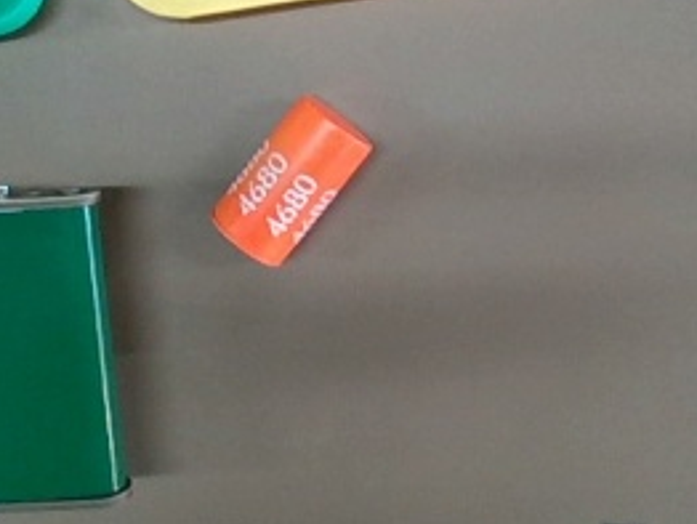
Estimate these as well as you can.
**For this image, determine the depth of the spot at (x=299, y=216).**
52.1 cm

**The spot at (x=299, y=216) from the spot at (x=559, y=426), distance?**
19.7 cm

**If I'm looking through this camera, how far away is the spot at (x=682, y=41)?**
53.0 cm

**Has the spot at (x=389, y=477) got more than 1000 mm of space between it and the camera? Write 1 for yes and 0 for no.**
0

